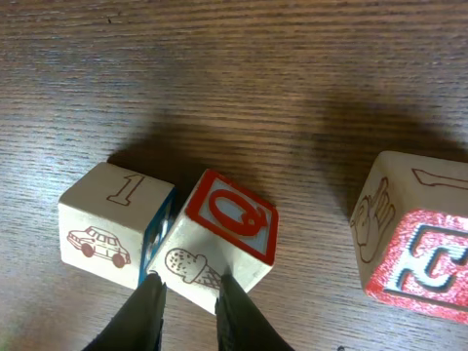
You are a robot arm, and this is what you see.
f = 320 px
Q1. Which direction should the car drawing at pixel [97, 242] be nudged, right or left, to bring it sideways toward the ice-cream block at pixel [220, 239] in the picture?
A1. right

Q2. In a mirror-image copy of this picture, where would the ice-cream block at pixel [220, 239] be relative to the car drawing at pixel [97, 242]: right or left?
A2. left

